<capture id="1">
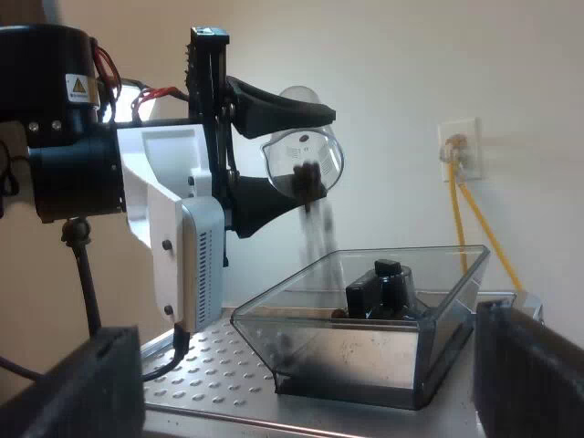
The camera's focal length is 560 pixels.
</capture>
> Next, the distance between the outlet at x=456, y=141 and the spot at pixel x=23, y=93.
35.2 inches.
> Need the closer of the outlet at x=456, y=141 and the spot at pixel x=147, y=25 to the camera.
The outlet at x=456, y=141.
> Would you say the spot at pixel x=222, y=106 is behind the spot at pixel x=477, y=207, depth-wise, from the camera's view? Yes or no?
No.
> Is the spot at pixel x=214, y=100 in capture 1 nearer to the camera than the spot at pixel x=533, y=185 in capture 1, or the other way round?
The spot at pixel x=214, y=100 in capture 1.
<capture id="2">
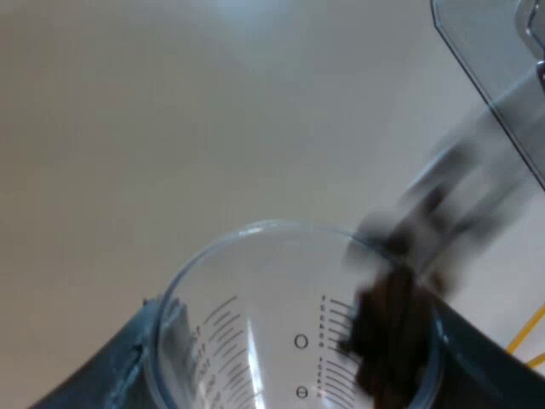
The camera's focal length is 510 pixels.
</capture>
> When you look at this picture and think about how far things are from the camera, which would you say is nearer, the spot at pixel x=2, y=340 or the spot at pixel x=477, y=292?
The spot at pixel x=2, y=340.
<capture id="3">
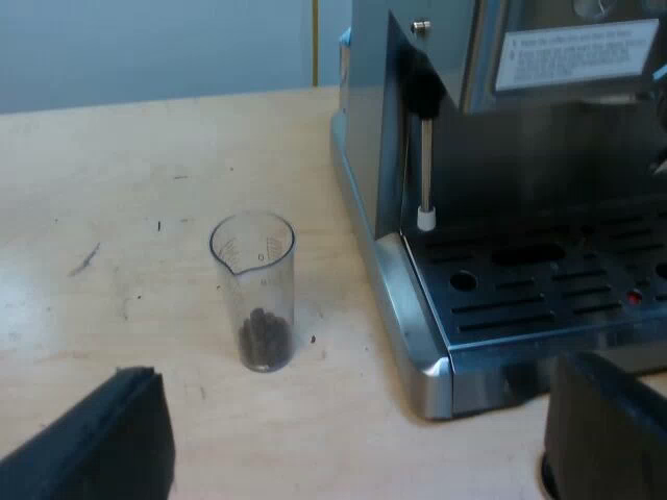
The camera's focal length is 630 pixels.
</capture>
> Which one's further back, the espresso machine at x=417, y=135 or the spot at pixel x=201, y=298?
The spot at pixel x=201, y=298.
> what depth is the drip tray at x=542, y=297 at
16.9 inches.
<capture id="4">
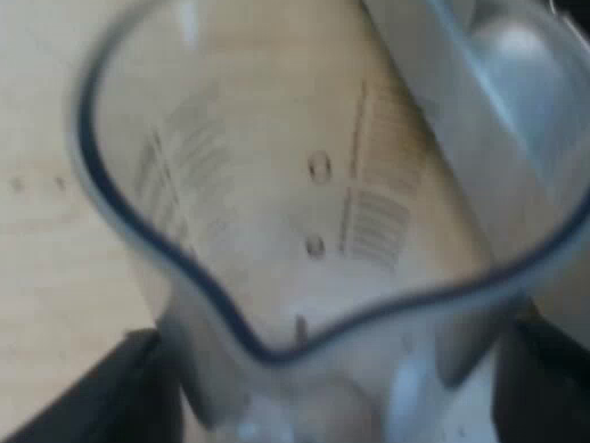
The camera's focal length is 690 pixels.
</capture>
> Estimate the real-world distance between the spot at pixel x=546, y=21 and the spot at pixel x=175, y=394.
4.9 inches.
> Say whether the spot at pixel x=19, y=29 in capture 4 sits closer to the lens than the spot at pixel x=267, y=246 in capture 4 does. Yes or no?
No.
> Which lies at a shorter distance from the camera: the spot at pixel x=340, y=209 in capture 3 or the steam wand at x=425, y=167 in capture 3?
The steam wand at x=425, y=167 in capture 3.
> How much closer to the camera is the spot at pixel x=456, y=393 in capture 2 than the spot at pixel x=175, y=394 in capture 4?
1.3 inches.
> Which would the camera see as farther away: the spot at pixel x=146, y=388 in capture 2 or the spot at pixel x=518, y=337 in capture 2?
The spot at pixel x=518, y=337 in capture 2.
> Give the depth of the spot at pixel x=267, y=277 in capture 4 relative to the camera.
7.3 inches.
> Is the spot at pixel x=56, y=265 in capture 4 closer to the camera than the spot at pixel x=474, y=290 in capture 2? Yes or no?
Yes.
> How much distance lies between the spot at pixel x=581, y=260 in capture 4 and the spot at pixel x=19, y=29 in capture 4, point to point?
8.0 inches.
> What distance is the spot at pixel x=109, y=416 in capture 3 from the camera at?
3.7 inches.
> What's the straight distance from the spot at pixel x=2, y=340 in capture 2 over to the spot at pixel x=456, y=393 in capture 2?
18.1 inches.
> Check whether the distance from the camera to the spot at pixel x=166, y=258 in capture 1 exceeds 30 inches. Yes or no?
No.
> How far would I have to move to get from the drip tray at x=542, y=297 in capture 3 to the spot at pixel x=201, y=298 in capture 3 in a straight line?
10.1 inches.
